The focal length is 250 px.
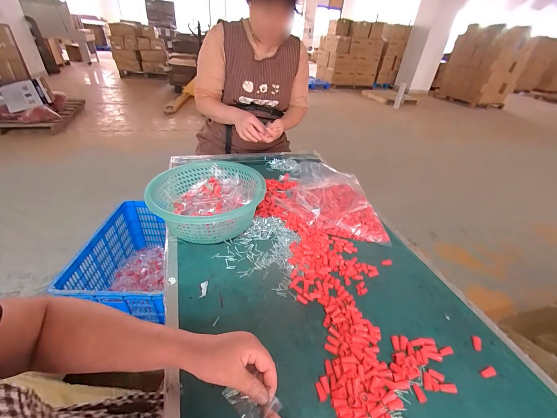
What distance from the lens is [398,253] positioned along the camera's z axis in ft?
2.124

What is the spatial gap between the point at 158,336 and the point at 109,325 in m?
0.064

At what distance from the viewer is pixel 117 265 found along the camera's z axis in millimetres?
1418

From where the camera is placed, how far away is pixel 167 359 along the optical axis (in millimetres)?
308

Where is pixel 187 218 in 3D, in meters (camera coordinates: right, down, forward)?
(-0.182, 0.019, 0.508)

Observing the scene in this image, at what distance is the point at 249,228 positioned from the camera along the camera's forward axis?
65.4 cm

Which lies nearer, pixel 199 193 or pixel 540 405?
pixel 540 405

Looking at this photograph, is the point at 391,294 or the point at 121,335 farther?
the point at 391,294

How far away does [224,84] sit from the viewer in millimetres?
1053

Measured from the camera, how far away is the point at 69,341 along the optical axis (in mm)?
295

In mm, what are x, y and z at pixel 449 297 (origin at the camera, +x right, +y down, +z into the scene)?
(376, 194, 556)

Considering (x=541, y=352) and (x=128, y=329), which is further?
(x=541, y=352)

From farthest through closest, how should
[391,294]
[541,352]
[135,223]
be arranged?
[135,223], [541,352], [391,294]

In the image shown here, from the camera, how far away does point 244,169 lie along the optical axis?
72.8 cm

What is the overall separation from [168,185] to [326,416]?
0.601 metres

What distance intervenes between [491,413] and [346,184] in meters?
0.613

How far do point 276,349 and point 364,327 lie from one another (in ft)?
0.527

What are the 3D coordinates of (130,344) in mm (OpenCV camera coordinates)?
(-179, 164, 307)

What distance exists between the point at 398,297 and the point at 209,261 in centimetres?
41.8

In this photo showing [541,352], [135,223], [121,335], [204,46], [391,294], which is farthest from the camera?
[135,223]

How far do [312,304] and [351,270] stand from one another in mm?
130

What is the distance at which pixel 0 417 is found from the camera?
0.177 m

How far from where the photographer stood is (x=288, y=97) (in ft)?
3.872
